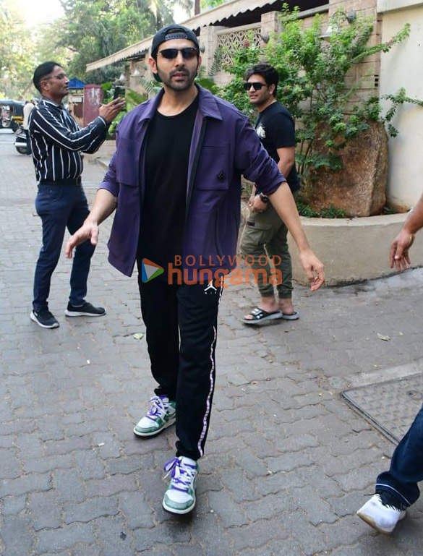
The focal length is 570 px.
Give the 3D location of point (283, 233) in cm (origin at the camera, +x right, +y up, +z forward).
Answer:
(61, 37, 484)

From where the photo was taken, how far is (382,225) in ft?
18.2

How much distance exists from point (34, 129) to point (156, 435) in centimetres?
255

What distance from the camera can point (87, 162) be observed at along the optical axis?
1650 centimetres

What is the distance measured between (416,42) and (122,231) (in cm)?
427

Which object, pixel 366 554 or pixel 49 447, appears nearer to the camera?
pixel 366 554

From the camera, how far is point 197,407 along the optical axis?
2.64m

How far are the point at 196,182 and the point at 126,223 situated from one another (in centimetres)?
42

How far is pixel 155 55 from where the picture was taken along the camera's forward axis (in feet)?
8.63

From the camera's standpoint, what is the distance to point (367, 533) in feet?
8.21

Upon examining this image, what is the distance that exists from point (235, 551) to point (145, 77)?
14.9 m

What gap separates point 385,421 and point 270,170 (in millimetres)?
1679

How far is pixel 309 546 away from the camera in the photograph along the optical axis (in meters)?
2.42

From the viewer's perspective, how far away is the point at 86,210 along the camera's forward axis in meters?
4.80

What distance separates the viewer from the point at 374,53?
19.0ft

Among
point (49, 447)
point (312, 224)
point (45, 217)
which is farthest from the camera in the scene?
point (312, 224)

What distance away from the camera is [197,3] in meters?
28.0

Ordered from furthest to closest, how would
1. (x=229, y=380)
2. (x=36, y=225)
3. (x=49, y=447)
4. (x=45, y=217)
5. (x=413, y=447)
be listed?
(x=36, y=225), (x=45, y=217), (x=229, y=380), (x=49, y=447), (x=413, y=447)

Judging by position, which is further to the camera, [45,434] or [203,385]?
[45,434]

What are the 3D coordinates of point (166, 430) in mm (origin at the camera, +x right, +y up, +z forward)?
(-253, -860, 3223)

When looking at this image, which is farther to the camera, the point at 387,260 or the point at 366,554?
the point at 387,260

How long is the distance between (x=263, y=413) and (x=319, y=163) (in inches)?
127

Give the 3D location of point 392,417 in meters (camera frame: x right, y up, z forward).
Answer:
(1.08, -0.83, 3.40)
